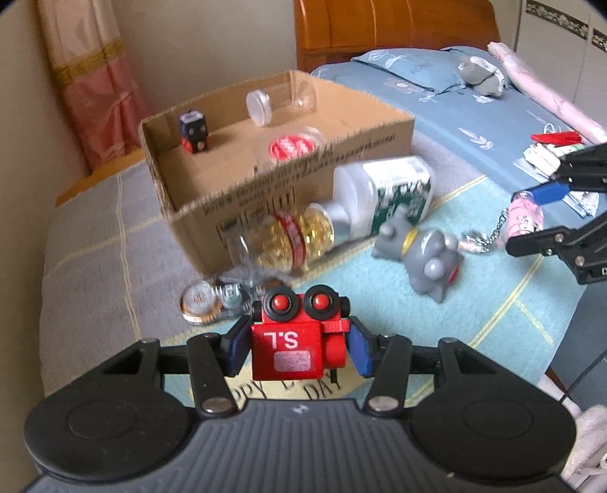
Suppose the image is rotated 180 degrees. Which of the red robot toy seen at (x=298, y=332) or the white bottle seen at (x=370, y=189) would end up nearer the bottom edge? the white bottle
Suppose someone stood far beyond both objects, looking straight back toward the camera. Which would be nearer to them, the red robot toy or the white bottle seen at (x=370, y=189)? the white bottle
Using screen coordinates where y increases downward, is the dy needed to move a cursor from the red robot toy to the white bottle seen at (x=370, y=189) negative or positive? negative
